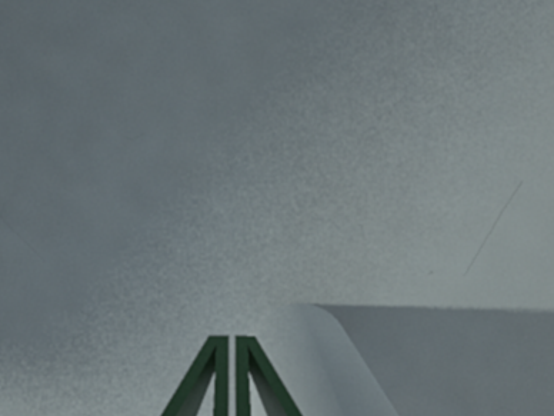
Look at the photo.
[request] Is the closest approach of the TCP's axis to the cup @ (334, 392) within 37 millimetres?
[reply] Nope.
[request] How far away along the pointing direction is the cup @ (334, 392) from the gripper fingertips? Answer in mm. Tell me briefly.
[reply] 85 millimetres.
